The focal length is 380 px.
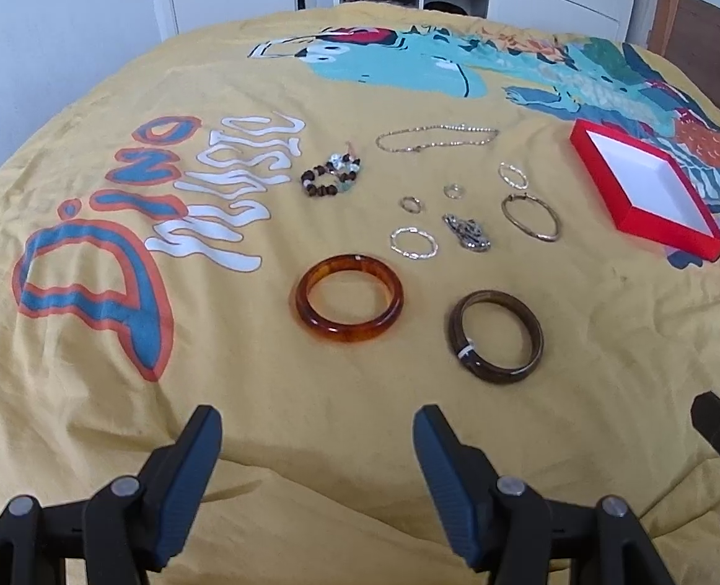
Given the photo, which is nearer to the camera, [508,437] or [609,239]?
[508,437]

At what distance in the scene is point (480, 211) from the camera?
1.191 feet

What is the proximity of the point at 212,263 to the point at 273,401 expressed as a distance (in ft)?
0.411

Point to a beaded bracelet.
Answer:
(329, 175)

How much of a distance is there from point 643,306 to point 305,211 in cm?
34.0

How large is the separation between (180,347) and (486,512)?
22.6 centimetres

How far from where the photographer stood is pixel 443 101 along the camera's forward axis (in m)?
0.519

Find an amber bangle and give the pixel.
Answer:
[348, 300]

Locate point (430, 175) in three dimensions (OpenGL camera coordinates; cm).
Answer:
(7.8, 12.6, -39.3)

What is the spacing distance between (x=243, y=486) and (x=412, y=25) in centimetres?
110.7

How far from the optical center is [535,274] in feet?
1.019

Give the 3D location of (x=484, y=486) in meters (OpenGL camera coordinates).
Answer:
(0.029, -0.043, -0.075)

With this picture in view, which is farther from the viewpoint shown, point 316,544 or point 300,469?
point 300,469

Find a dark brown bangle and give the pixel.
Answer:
(497,336)

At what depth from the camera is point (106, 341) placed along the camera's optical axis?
0.228 meters

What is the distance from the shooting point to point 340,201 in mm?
351

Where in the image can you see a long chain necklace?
(439, 136)

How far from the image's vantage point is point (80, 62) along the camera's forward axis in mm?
1210

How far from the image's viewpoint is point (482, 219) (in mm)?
355

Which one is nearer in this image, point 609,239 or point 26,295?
point 26,295

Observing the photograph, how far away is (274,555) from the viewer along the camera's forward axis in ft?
0.490
